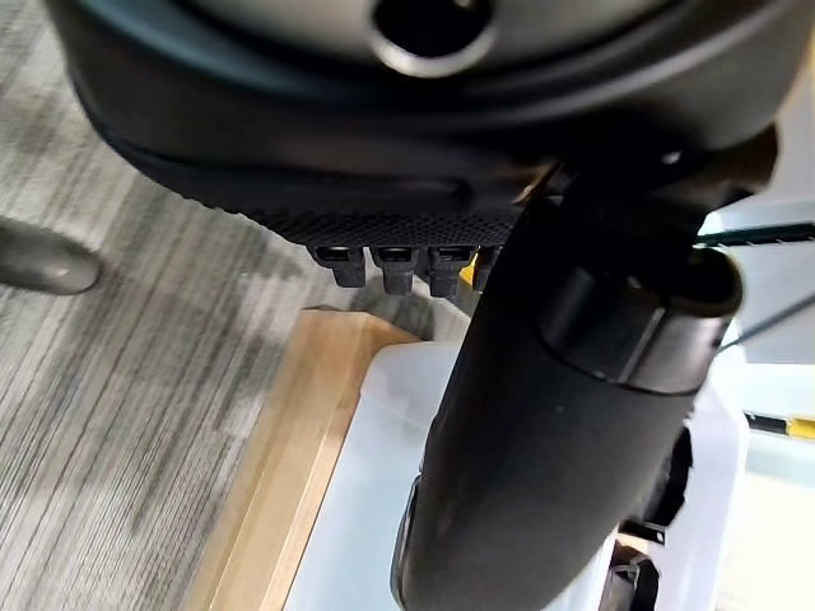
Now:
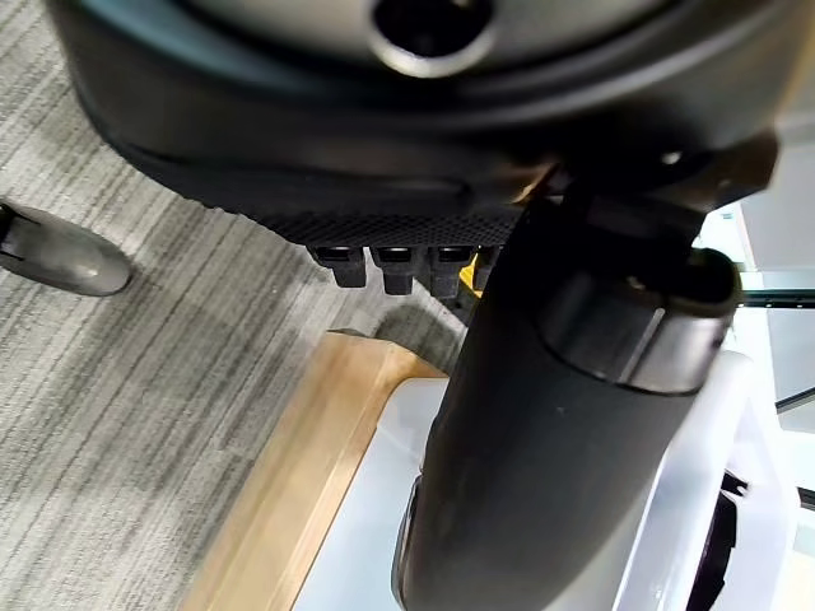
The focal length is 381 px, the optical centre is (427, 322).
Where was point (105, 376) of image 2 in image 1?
[90, 371]
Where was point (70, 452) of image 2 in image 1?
[69, 446]
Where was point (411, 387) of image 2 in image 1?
[391, 354]
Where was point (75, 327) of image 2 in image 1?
[54, 327]
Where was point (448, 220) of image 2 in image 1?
on the gripper
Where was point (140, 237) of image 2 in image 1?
[103, 232]
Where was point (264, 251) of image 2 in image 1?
[228, 235]
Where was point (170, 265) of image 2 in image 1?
[136, 257]
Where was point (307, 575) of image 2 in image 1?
[309, 532]
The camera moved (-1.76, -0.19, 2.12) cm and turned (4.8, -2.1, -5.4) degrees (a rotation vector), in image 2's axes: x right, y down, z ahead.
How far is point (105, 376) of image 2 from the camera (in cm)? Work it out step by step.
Match in image 1: (90, 371)
Lens distortion: small
Corrected for the turn = (90, 371) rotated by (-4.8, 2.1, 5.4) degrees = (106, 371)
Parallax in y = 371 - 376 = -5 px, too small to triangulate
Estimated depth ≈ 43.4 cm
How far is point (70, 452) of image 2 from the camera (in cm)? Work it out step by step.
Match in image 1: (69, 446)
Lens distortion: small
Corrected for the turn = (69, 446) rotated by (-4.8, 2.1, 5.4) degrees = (74, 444)
Parallax in y = 444 - 452 = -8 px, too small to triangulate
Estimated depth ≈ 42.0 cm
